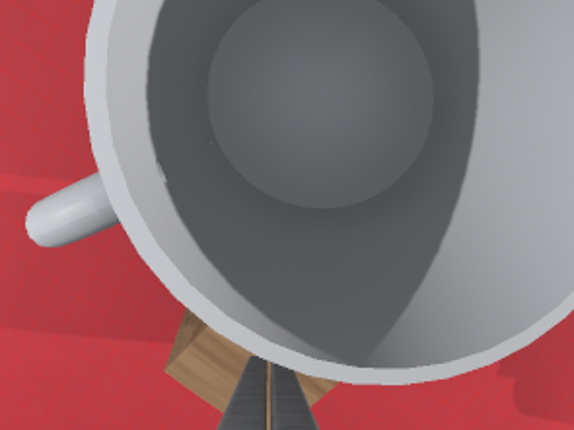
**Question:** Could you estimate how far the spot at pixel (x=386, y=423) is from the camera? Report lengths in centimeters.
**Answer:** The spot at pixel (x=386, y=423) has a depth from the camera of 19.6 centimeters.

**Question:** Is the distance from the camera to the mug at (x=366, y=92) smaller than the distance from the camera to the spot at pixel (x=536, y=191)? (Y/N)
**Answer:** N

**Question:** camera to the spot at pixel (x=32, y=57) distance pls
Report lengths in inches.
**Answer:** Measured from the camera, the spot at pixel (x=32, y=57) is 5.9 inches away.

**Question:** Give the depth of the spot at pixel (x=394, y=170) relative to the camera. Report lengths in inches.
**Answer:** The spot at pixel (x=394, y=170) sits 6.4 inches from the camera.

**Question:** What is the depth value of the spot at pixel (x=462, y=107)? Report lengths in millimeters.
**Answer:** The spot at pixel (x=462, y=107) lies at roughly 133 millimeters from the camera.

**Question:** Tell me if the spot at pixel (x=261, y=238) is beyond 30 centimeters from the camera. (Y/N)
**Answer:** N

